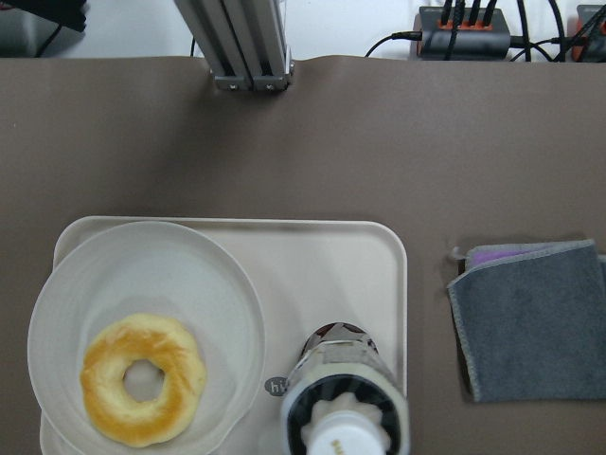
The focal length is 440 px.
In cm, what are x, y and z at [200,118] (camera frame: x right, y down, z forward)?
(-9.5, -9.9, 40.1)

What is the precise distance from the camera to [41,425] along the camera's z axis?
374 mm

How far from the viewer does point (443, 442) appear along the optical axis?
361 mm

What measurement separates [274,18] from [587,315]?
0.339 meters

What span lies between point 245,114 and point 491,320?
0.277 m

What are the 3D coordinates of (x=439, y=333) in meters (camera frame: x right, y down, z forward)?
(0.114, 0.090, 0.370)

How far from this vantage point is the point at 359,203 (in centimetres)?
38.5

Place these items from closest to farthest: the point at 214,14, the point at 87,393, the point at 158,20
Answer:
the point at 214,14, the point at 87,393, the point at 158,20

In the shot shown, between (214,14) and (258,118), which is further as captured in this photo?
(258,118)

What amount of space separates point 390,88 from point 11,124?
35.6 cm

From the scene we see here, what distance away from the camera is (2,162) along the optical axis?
1.342ft

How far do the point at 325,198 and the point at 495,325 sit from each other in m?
0.176

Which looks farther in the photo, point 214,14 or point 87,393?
point 87,393

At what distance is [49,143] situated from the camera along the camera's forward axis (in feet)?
1.339

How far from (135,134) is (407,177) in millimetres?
250

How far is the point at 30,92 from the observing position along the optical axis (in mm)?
414

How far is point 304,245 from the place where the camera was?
1.249 feet

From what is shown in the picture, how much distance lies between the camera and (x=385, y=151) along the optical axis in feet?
1.274

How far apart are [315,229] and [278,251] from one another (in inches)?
1.47

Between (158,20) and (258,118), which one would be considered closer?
(258,118)

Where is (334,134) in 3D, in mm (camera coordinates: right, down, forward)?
(27, -82, 392)

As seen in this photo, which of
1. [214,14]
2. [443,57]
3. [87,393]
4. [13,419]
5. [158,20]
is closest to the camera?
[214,14]

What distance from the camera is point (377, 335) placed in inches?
14.56
